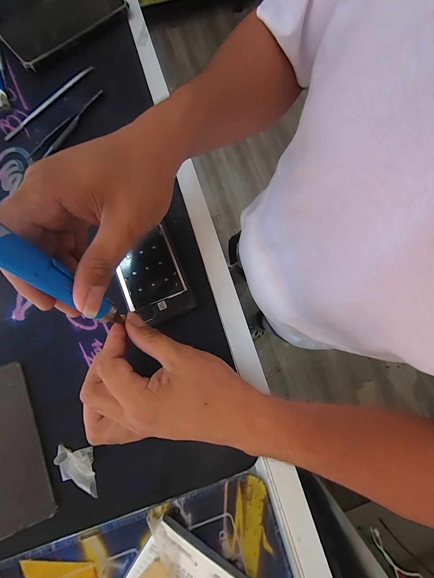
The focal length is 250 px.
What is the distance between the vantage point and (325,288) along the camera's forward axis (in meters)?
0.231

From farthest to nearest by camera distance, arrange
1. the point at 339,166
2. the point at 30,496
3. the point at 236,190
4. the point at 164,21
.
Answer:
the point at 164,21
the point at 236,190
the point at 30,496
the point at 339,166

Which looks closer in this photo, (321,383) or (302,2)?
(302,2)

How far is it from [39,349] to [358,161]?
1.112 feet

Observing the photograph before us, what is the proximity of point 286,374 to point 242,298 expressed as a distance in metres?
0.435

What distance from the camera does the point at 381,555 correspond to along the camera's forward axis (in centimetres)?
72.4

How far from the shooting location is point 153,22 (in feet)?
4.886

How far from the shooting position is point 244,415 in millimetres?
205

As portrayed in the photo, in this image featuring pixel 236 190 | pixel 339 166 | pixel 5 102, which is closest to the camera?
pixel 339 166

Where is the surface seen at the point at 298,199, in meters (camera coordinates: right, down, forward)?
(0.074, -0.081, 0.221)

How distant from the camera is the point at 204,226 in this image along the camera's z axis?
0.960 feet

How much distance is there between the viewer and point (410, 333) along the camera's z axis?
0.568 feet

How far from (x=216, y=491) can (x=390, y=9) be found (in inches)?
15.53

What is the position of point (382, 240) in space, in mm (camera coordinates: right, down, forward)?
(110, -34, 165)

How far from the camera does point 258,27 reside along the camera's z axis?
0.231 metres

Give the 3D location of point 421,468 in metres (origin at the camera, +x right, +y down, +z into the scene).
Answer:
(0.173, 0.150, 0.223)

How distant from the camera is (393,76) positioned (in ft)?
0.439

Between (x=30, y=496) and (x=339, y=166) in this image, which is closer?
(x=339, y=166)

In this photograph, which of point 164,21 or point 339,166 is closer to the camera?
point 339,166

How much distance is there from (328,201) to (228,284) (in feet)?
0.453

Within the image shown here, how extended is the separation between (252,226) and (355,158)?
7.22 inches

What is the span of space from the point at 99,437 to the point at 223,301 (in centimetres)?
16.8

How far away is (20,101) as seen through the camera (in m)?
0.317
